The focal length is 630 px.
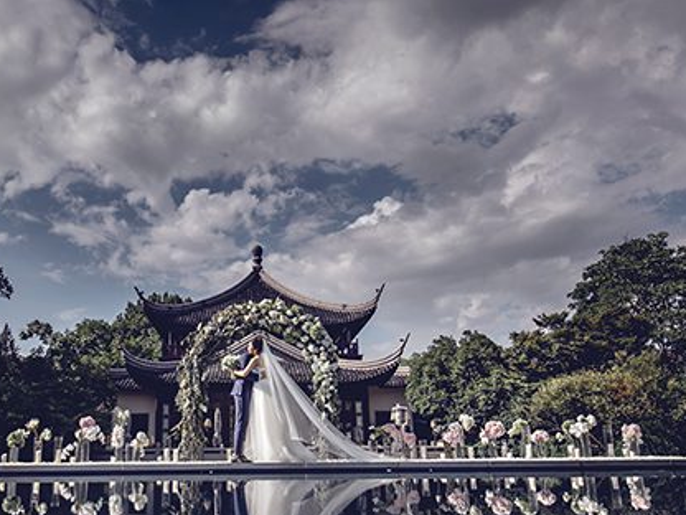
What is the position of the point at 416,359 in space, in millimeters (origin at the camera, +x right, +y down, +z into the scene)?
(3741, 5579, 35242)

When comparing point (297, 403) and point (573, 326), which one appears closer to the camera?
point (297, 403)

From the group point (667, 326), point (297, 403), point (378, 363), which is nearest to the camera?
point (297, 403)

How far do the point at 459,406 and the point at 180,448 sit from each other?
1553 cm

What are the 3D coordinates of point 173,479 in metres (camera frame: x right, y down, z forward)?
(-3.62, 4.72, 12.85)

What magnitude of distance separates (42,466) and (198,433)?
400cm

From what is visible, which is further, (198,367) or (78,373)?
(78,373)

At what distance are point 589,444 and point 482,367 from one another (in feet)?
36.2

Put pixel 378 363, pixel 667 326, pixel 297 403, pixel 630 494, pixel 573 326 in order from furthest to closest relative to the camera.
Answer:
pixel 667 326 → pixel 573 326 → pixel 378 363 → pixel 297 403 → pixel 630 494

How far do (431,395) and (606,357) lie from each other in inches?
310

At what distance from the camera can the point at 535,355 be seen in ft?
97.2

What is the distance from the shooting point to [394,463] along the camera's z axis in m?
13.5

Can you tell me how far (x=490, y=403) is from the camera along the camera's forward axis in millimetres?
26918

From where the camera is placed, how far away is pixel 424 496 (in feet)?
32.2

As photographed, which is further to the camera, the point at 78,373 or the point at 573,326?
the point at 573,326

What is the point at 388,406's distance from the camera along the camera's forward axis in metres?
28.5

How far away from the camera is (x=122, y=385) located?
25.8 m

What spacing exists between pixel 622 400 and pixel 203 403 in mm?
12141

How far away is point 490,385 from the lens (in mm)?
27150

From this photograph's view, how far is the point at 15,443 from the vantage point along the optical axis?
1487cm

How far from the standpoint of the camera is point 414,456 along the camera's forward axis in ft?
61.7

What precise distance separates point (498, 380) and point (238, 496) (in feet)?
63.2

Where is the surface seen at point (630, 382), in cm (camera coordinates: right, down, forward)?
(815, 365, 1979)
